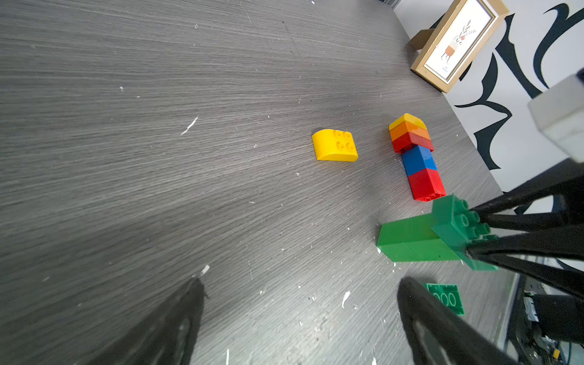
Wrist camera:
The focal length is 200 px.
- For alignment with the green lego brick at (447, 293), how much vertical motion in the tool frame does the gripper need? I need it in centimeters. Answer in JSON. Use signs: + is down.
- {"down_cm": 14.5}
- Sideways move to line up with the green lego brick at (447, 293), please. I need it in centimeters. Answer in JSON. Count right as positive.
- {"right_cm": 18.3}
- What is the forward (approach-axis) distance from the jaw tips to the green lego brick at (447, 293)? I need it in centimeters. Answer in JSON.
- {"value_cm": 9.9}
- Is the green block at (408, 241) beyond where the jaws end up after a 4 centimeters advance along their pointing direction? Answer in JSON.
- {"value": true}
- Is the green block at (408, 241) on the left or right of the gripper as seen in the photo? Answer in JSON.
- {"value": "right"}
